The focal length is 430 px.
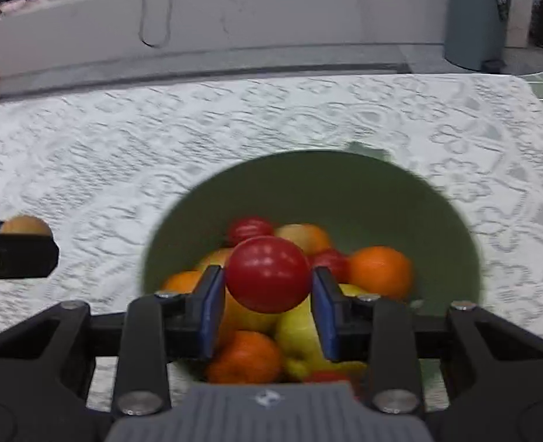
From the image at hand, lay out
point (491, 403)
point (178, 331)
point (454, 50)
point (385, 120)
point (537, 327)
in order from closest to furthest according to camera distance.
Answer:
point (491, 403), point (178, 331), point (537, 327), point (385, 120), point (454, 50)

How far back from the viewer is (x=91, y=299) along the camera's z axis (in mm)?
333

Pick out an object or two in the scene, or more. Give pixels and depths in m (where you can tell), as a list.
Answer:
- white lace cloth (100, 153)
- orange (379, 273): 0.280 m
- long white counter (247, 12): 1.599 m
- grey bin (477, 12): 1.320 m
- tan fruit (25, 226)

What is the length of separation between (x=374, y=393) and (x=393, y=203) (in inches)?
10.04

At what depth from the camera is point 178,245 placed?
0.285 meters

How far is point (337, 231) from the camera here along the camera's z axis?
0.338 metres

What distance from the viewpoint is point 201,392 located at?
0.061 meters

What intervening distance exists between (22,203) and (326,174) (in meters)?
0.333

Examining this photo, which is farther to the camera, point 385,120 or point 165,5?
point 165,5

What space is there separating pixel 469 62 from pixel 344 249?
1.470 m

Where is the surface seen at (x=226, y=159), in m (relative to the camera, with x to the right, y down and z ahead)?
(-0.047, -0.064, 0.456)

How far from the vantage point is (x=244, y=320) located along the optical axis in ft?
0.847

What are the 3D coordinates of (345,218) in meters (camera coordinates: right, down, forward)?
(0.056, -0.002, 0.332)

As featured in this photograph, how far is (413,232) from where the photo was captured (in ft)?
0.974

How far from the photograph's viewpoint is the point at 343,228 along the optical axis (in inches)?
13.25

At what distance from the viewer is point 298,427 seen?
55mm

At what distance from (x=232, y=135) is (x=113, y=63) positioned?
59.91 inches

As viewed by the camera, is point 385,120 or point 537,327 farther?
point 385,120
